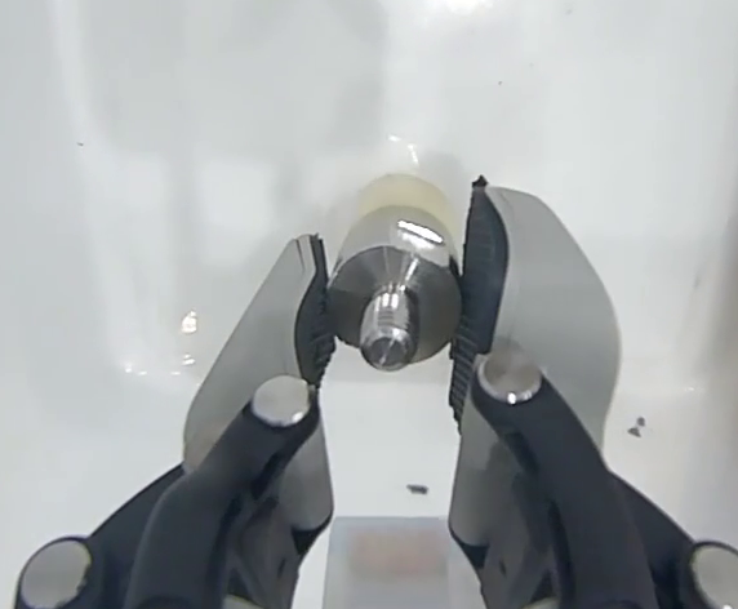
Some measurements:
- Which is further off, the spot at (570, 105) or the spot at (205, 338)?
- The spot at (205, 338)
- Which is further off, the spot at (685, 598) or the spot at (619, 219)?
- The spot at (619, 219)
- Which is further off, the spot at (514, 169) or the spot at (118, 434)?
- The spot at (118, 434)
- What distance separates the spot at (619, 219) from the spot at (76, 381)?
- 15.2 centimeters
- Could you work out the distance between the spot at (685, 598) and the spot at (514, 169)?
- 10.5 centimeters
